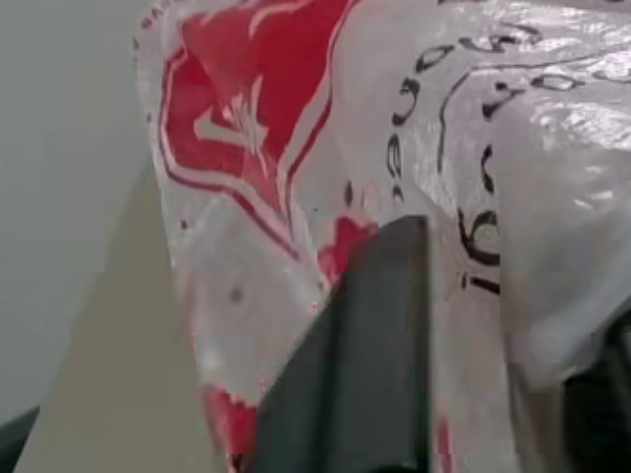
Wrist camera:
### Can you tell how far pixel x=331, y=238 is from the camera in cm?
14.2

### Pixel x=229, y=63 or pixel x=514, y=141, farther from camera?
pixel x=229, y=63

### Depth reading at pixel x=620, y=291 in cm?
6.4

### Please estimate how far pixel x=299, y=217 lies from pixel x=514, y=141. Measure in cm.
7.9

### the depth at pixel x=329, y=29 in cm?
15.8

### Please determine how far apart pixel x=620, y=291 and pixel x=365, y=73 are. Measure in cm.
8.5

